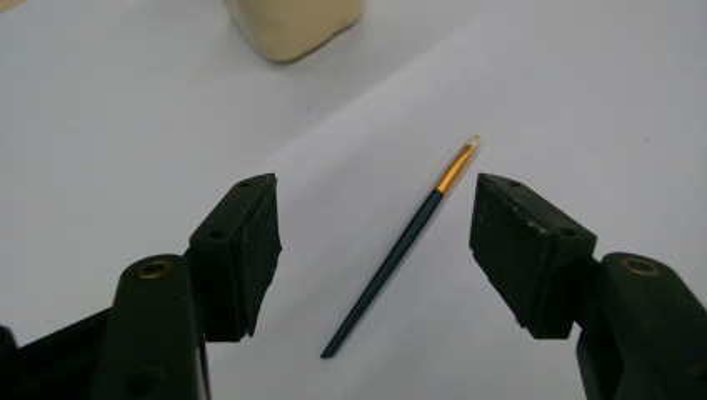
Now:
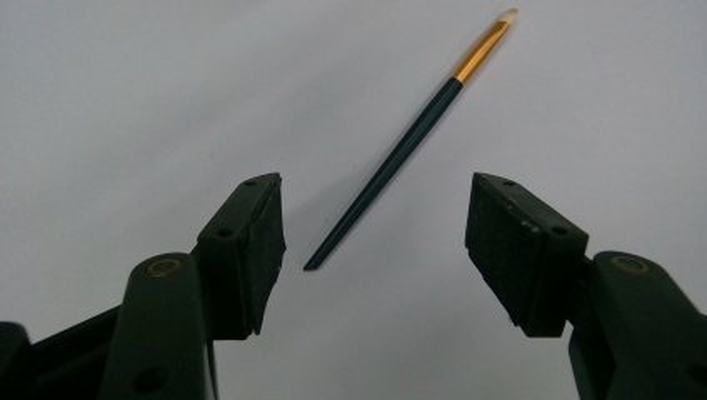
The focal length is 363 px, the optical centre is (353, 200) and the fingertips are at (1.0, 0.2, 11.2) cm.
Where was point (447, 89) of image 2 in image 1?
[431, 198]
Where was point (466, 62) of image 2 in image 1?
[443, 177]
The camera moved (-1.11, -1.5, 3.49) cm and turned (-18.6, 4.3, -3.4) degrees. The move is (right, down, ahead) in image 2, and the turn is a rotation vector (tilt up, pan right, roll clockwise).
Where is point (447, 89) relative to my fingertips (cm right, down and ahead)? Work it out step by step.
In image 1: (431, 198)
Lens distortion: small
Without the rotation = (431, 198) rotated by (18.6, -4.3, 3.4) degrees = (410, 81)
Shift in x = 410 - 447 = -37 px
Pixels from centre = 410 - 353 = 57 px
Depth = (focal length * move right - pixels from centre * move ahead) / shift = (363 * (-1.11) - 57 * 3.49) / (-37) = (-402.93 - 198.93) / (-37) = -601.86 / (-37) = 16.3 cm
Right of the camera = (x - centre x) * depth / focal length = (447 - 353) * 16.3 / 363 = 4.2 cm
Down from the camera = (y - centre y) * depth / focal length = (89 - 200) * 16.3 / 363 = -5.0 cm
Offset = (right, down, depth) - fingertips = (4.2, -5.0, 16.3) - (1.0, 0.2, 11.2) = (3.2, -5.2, 5.1) cm
Would the fingertips close on that exact spot? no
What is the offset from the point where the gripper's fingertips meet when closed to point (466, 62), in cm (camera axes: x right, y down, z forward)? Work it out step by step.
In image 1: (443, 177)
Lens distortion: small
Without the rotation = (443, 177) rotated by (18.6, -4.3, 3.4) degrees = (425, 58)
Shift in x = 425 - 466 = -41 px
Pixels from centre = 425 - 353 = 72 px
Depth = (focal length * move right - pixels from centre * move ahead) / shift = (363 * (-1.11) - 72 * 3.49) / (-41) = (-402.93 - 251.28) / (-41) = -654.21 / (-41) = 16.0 cm
Right of the camera = (x - centre x) * depth / focal length = (466 - 353) * 16.0 / 363 = 5.0 cm
Down from the camera = (y - centre y) * depth / focal length = (62 - 200) * 16.0 / 363 = -6.1 cm
Offset = (right, down, depth) - fingertips = (5.0, -6.1, 16.0) - (1.0, 0.2, 11.2) = (4.0, -6.3, 4.8) cm
Would the fingertips close on that exact spot? no
